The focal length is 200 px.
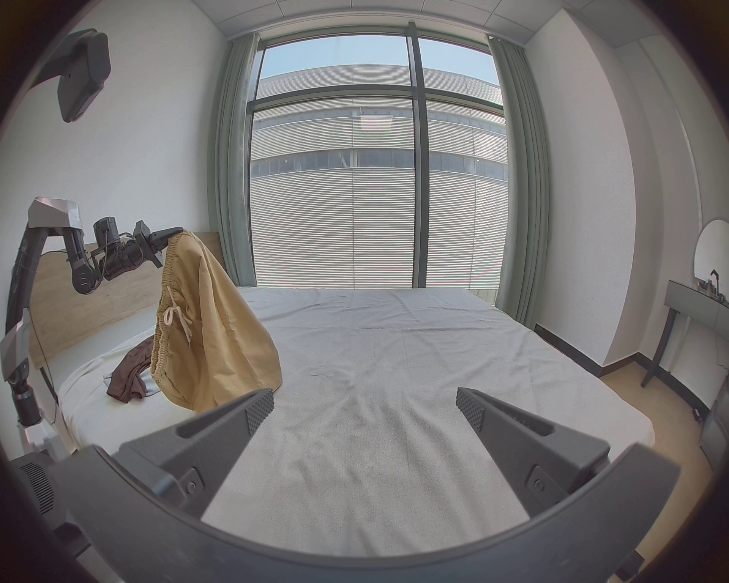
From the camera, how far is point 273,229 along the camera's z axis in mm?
1510

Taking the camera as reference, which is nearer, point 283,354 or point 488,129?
point 283,354

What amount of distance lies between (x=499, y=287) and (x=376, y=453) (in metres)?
1.574

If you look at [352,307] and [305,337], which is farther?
[352,307]

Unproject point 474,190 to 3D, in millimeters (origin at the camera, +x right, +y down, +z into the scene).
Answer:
(876, -798, 1327)

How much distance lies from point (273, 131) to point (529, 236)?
7.496 feet

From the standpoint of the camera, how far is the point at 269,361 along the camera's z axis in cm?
47.9

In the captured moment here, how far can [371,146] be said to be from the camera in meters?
1.355

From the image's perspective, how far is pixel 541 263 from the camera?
125.2cm

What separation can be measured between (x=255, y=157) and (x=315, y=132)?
559mm

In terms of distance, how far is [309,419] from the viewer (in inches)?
15.27

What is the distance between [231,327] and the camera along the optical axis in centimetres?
41.4

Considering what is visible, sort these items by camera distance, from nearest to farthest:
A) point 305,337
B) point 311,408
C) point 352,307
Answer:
point 311,408 → point 305,337 → point 352,307

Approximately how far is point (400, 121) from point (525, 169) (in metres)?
1.076

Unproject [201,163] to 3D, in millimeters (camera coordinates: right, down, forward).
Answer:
(-1319, -1041, 1122)

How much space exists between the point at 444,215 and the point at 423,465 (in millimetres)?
1520

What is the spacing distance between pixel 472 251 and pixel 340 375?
1.416 metres

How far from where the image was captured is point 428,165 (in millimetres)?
1268

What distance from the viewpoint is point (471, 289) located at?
150.9 cm

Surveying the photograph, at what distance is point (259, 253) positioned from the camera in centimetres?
155.0

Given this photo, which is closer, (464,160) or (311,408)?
(311,408)

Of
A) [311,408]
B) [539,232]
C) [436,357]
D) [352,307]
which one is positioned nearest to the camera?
[311,408]

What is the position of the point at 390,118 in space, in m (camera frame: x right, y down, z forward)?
(0.218, -1.423, 1.290)
